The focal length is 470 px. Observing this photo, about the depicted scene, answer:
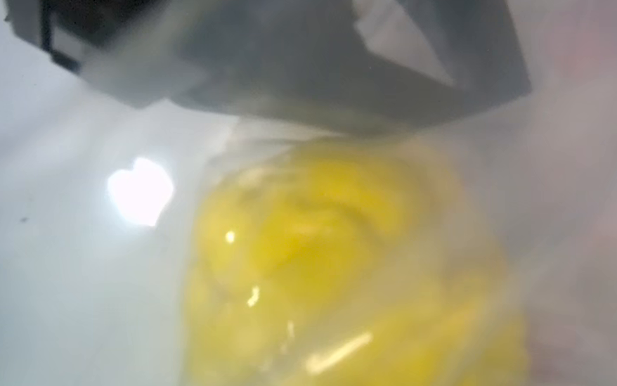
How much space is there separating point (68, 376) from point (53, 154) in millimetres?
99

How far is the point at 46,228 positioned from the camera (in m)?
0.214

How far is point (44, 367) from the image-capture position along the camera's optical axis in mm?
184

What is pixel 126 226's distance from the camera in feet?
0.619

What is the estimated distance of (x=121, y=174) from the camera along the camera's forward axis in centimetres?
20.1

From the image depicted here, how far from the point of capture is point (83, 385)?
6.75 inches

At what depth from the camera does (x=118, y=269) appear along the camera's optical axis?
0.183m

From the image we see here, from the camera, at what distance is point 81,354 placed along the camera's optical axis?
177mm

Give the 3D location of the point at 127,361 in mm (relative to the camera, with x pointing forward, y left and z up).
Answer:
(165, 60, -53)

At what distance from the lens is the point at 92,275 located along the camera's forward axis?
0.619 ft

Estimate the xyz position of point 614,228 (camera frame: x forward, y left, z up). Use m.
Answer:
(0.099, -0.070, -0.007)

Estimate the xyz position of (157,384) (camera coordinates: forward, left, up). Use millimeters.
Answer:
(155, 47, -58)

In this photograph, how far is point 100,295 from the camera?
0.183 meters
